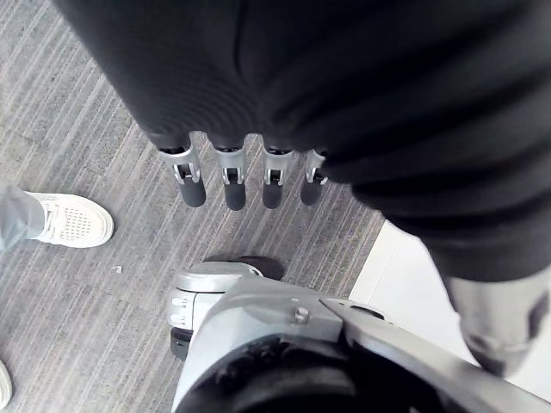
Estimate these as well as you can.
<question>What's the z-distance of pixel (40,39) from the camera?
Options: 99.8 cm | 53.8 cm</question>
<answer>53.8 cm</answer>
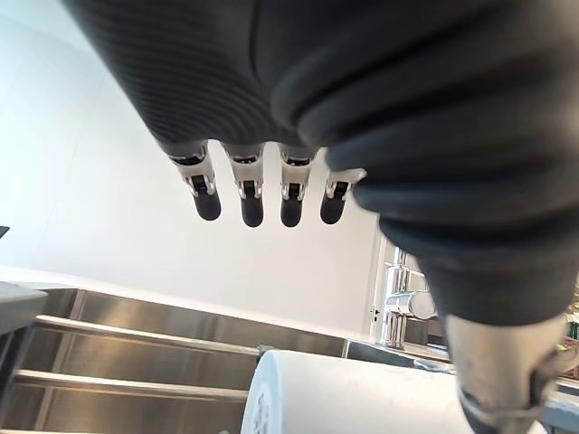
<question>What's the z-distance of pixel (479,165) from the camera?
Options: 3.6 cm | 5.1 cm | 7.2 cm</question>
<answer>5.1 cm</answer>
